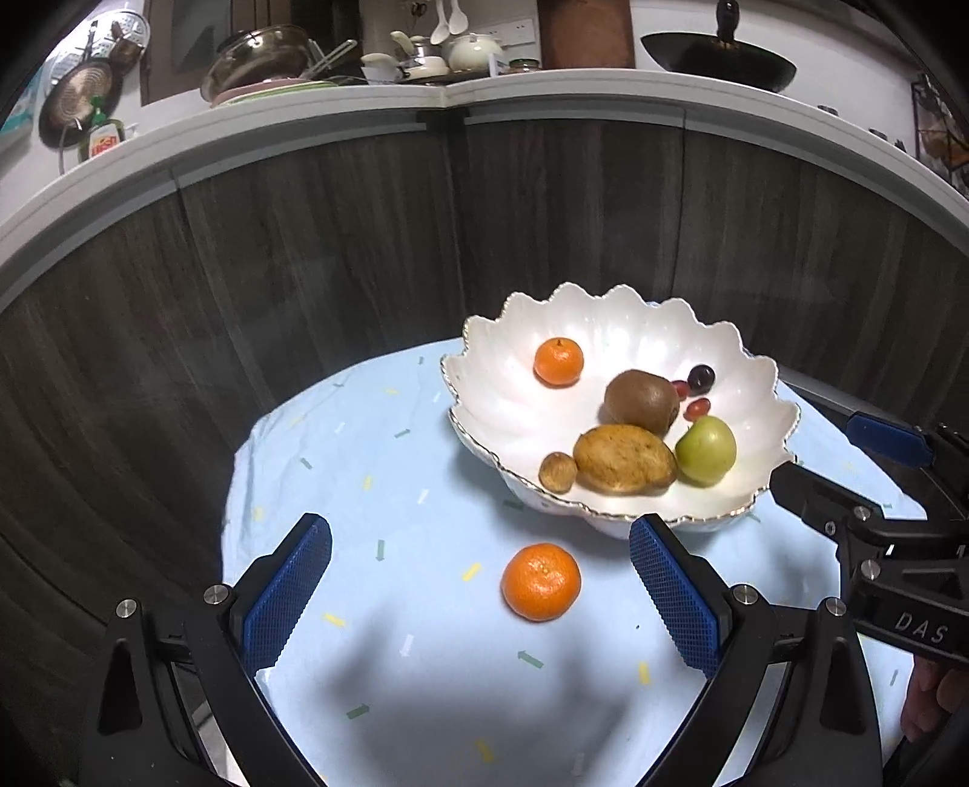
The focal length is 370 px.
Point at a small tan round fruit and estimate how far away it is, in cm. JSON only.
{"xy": [556, 474], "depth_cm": 23.6}
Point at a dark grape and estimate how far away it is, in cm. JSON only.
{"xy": [701, 378], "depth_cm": 29.5}
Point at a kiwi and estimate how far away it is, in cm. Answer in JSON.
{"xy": [644, 400], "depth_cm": 25.2}
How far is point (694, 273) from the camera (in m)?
0.435
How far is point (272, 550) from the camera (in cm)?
22.6
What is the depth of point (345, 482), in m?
0.278
